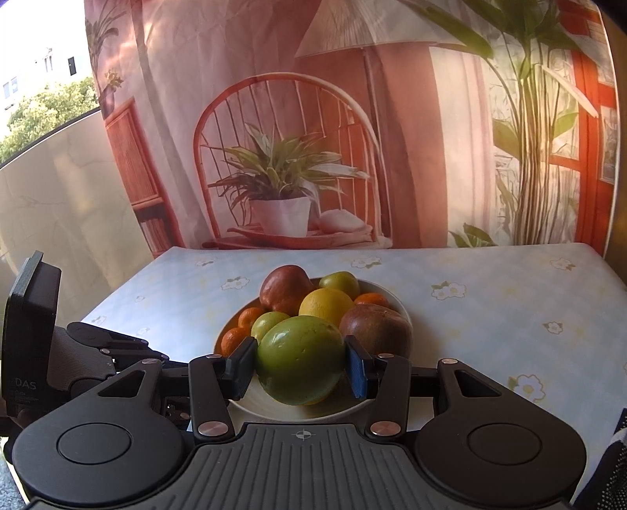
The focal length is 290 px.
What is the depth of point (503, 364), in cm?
20.4
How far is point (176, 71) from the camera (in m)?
0.480
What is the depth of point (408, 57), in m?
0.347
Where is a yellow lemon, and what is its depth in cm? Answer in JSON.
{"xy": [329, 305], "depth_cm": 24.8}
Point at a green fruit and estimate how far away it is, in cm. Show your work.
Position in the image: (299, 367)
Opposite edges: (256, 360), (344, 360)
Span in the image = 344 - 256 = 88 px
True span: about 3.8 cm
Depth = focal length * true span / span in the image = 290 * 3.8 / 88 = 12.5 cm
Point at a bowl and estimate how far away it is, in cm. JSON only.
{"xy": [273, 411], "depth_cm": 22.4}
